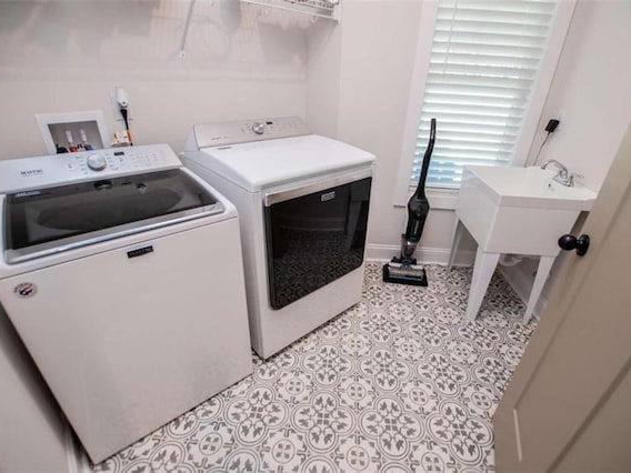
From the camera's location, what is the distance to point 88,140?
1.47 m

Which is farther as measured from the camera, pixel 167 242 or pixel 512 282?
pixel 512 282

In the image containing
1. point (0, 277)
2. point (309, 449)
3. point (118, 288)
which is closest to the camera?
point (0, 277)

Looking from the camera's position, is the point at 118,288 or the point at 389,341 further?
the point at 389,341

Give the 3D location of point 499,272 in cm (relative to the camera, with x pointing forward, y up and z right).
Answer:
(233, -28, 141)

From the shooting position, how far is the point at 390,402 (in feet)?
4.68

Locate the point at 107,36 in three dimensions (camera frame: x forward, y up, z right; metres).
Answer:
(1.39, 0.88, -0.91)

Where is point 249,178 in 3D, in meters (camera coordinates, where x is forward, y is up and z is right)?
(1.16, 0.22, -0.24)

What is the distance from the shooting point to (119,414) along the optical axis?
117 centimetres

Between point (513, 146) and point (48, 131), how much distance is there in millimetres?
2504

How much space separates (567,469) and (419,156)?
1.74 m

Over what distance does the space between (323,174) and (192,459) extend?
1.26 metres

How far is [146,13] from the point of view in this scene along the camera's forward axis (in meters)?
1.45

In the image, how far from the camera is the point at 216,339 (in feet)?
4.31

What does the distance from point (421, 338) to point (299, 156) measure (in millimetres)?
1220

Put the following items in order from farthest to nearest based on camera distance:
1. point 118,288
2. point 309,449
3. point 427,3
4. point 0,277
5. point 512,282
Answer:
point 512,282
point 427,3
point 309,449
point 118,288
point 0,277

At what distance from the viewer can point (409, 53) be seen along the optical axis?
1.79m

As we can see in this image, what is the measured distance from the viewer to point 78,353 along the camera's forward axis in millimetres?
987

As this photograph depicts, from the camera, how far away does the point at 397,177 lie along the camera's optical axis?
84.1 inches

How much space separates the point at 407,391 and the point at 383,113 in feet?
5.22

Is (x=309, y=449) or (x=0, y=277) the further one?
(x=309, y=449)

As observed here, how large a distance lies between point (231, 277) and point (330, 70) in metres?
1.39

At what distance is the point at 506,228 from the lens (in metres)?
1.52
